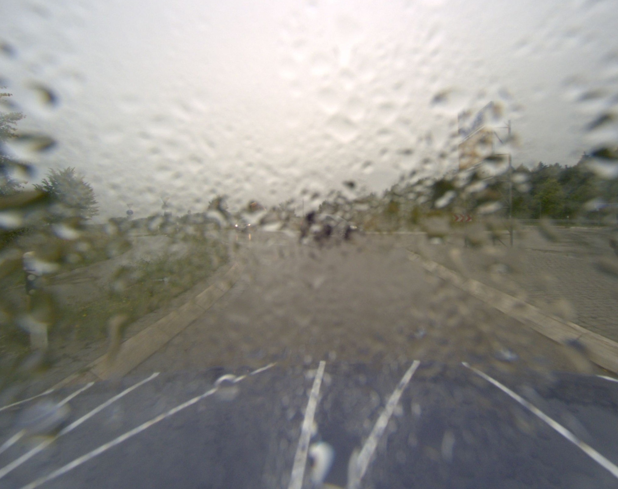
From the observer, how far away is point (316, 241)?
15.5 metres

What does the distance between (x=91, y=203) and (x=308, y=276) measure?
27.7 meters

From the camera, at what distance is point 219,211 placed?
4756 cm

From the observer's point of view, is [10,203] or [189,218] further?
[189,218]

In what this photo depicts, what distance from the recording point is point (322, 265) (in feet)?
28.9

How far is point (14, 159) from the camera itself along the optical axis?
29.3 ft

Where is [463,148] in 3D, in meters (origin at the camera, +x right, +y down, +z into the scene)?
(5.36, -3.31, 9.09)

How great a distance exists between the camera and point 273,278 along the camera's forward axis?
7554 millimetres

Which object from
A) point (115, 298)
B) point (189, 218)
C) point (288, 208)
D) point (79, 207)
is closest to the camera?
point (115, 298)

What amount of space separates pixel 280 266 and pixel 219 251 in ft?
10.4

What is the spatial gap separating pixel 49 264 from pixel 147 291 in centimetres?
460

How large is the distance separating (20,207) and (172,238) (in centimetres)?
859

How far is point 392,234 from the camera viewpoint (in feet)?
59.7

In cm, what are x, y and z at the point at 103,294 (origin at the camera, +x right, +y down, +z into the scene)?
(-378, 90, 545)

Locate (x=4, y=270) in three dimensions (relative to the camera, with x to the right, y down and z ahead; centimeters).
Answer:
(-740, 60, 727)

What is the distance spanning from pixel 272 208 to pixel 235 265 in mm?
50639

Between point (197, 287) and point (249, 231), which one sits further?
point (249, 231)

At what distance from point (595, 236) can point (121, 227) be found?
216 ft

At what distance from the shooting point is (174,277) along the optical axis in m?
6.42

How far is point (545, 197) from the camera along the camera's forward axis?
134 feet

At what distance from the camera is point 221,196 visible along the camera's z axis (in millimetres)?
47678

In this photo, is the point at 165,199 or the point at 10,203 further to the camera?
the point at 165,199

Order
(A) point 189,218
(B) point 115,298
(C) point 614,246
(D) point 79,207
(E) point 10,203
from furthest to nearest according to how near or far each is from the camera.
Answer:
(A) point 189,218 → (D) point 79,207 → (E) point 10,203 → (C) point 614,246 → (B) point 115,298
